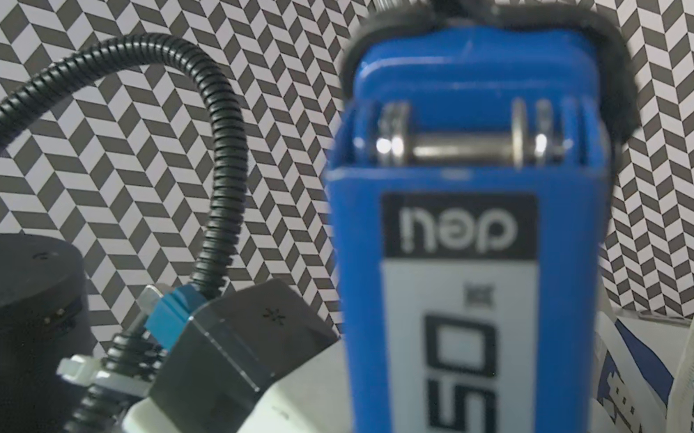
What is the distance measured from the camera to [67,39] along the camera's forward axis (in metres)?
0.564

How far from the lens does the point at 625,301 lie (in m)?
0.633

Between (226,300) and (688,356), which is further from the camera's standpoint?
(688,356)

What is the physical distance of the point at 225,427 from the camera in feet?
0.375

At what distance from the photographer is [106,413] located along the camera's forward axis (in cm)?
13.3

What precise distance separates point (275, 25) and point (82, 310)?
565 mm

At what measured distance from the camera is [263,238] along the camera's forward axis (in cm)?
68.7

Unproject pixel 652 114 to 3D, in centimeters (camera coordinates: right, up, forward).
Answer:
(36.1, 11.2, 49.1)

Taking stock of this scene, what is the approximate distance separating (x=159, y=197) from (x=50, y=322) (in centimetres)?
47.5

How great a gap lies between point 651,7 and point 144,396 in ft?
1.791

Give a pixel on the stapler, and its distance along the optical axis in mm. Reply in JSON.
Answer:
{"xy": [478, 341], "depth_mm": 44}

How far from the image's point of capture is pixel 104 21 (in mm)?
580

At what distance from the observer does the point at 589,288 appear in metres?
0.040

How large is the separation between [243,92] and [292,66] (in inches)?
3.22

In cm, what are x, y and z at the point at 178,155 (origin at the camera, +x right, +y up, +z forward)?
(-20.2, 7.3, 63.1)

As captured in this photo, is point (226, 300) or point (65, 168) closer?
point (226, 300)

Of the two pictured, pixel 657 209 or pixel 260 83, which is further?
pixel 260 83

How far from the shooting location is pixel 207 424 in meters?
0.117
